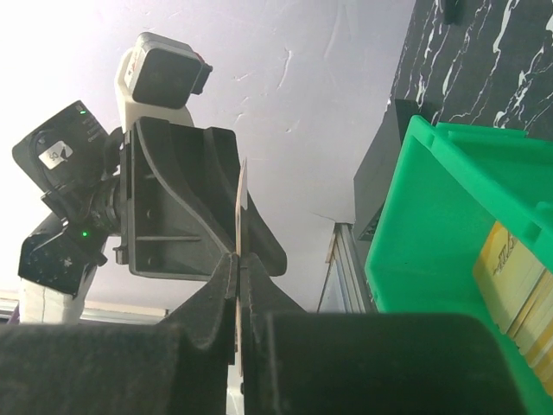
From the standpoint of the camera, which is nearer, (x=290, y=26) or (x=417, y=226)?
(x=417, y=226)

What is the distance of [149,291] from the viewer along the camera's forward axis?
78.6 centimetres

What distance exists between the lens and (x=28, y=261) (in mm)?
312

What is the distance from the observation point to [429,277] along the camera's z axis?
10.69 inches

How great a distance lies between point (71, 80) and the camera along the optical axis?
1.822ft

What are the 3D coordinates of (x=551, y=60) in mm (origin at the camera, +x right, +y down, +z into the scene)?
(164, -87, 237)

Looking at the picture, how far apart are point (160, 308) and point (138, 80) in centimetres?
66.8

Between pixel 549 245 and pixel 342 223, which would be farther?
pixel 342 223

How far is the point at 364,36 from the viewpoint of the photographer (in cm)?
52.6

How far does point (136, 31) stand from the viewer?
520mm

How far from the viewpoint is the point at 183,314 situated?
83mm

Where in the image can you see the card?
[241, 199]

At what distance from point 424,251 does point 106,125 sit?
0.529 metres

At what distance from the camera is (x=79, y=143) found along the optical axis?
27.7cm

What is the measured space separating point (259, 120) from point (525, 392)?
486 millimetres

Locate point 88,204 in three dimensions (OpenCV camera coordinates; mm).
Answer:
(-158, -3, 302)

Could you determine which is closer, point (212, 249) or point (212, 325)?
point (212, 325)

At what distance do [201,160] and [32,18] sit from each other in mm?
453
